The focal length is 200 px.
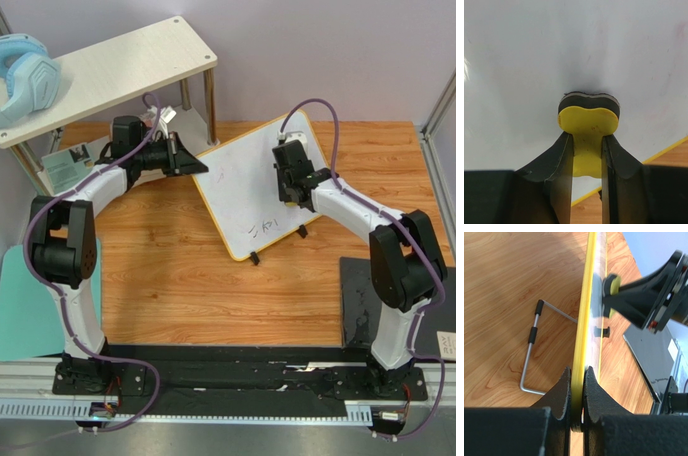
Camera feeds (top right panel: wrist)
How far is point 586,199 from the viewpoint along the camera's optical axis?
243 millimetres

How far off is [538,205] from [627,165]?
41 millimetres

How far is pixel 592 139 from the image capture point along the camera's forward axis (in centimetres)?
12.7

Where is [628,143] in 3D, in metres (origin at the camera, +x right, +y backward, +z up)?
(0.052, -0.196, -0.031)

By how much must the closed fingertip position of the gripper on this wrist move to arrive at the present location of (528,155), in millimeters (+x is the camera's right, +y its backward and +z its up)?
(-49, -31, -22)

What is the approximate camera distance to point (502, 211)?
0.125ft

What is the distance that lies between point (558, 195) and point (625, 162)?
0.031 meters

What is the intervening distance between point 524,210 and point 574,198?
20.0cm

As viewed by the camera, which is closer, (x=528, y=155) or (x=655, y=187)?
(x=655, y=187)

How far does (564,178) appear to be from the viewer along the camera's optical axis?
96 mm

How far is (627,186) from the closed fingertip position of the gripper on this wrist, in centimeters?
10.4

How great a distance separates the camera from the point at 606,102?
4.64 inches

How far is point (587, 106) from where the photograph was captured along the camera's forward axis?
0.377 ft

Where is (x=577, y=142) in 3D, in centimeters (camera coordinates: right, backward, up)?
(0.1, -12.9, -2.0)

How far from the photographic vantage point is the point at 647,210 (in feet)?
0.120

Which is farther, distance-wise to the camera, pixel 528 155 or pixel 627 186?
pixel 528 155

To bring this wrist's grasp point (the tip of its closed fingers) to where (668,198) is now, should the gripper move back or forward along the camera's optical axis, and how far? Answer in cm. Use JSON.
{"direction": "back", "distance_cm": 11.8}

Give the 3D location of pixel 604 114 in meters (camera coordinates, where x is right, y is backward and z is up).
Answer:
(0.017, -0.116, -0.002)

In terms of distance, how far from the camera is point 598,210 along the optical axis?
0.802 feet

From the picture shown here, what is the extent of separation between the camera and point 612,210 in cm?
7.3

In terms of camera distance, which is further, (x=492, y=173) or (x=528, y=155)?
(x=528, y=155)

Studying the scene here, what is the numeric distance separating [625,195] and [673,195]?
0.78 inches
